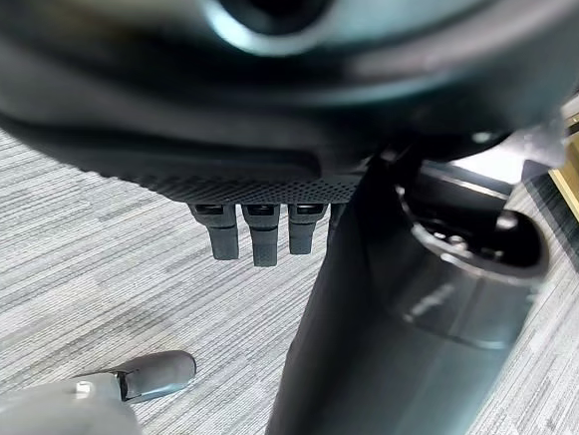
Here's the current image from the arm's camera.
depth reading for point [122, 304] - 52.7 centimetres
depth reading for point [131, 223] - 55.4 centimetres
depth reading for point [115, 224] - 54.6 centimetres
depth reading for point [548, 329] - 86.0 centimetres
